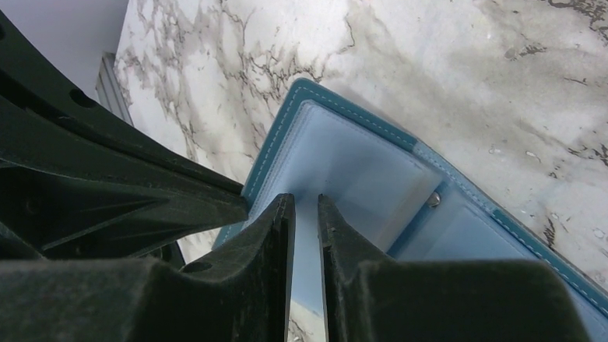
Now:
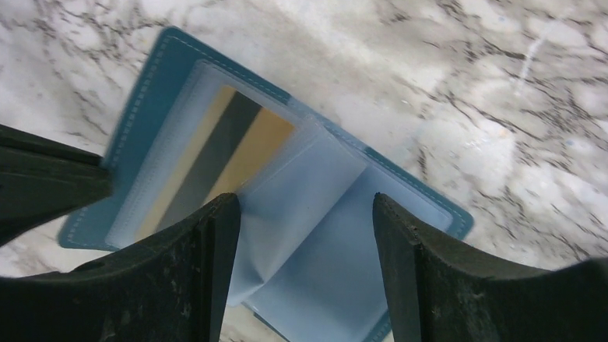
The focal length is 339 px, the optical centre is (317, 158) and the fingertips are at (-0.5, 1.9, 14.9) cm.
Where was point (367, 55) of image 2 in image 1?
[485, 96]
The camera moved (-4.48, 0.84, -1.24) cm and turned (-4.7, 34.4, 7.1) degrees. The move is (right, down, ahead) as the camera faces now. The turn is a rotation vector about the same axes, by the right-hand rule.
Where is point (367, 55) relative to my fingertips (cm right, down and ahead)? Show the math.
Match in image 1: (485, 96)
Lens distortion: small
With the camera's turn undone = (485, 96) rotated by (4.7, -34.4, -7.1) degrees = (261, 66)
Shift in x = 261 - 367 = -106 px
Pixels from centre = 261 - 317 = -56 px
Depth = (focal length · move right - pixels from centre · move ahead) / shift = (339 · (-4.48) - (-56) · (-1.24)) / (-106) = (-1518.72 - 69.44) / (-106) = -1588.16 / (-106) = 15.0 cm
Right of the camera = (x - centre x) · depth / focal length = (367 - 317) · 15.0 / 339 = 2.2 cm
Down from the camera = (y - centre y) · depth / focal length = (55 - 158) · 15.0 / 339 = -4.6 cm
Offset = (right, down, depth) - fingertips = (2.2, -4.6, 15.0) - (-0.5, 1.9, 14.9) = (2.7, -6.5, 0.1) cm
Between the fingers? no
